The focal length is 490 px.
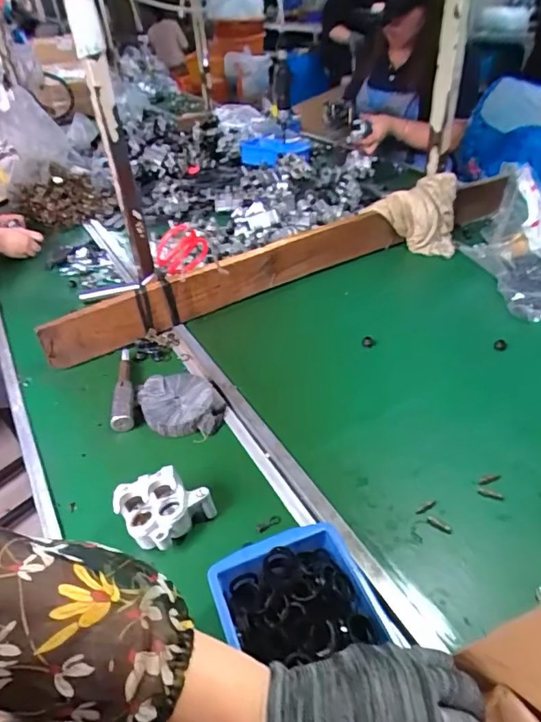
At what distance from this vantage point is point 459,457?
0.624m

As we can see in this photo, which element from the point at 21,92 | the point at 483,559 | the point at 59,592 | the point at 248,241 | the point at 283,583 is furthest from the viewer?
the point at 21,92

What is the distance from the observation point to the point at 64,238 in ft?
4.254

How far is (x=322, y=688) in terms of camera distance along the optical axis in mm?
282

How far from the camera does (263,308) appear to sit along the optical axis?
942 mm

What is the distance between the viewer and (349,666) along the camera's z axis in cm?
29.0

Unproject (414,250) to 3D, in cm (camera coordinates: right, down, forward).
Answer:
(31.2, -23.9, 106.9)

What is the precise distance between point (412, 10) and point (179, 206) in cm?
92.2

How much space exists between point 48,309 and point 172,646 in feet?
2.906

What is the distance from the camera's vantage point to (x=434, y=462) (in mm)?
623

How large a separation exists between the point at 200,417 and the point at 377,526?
282mm

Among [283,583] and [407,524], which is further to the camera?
[407,524]

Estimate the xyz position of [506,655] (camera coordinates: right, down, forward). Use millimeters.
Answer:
(138, 173, 290)

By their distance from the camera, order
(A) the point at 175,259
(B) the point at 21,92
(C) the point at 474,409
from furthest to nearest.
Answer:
(B) the point at 21,92 → (A) the point at 175,259 → (C) the point at 474,409

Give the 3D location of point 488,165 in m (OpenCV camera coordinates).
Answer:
(0.802, -0.719, 1.816)

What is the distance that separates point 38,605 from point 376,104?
169.5 centimetres

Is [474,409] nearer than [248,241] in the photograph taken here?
Yes

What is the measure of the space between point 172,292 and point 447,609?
2.065ft

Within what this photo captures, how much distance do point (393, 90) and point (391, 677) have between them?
1701 mm

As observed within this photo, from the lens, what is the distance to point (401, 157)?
155.2cm

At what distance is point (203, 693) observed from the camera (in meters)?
0.261

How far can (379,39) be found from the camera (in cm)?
150.1
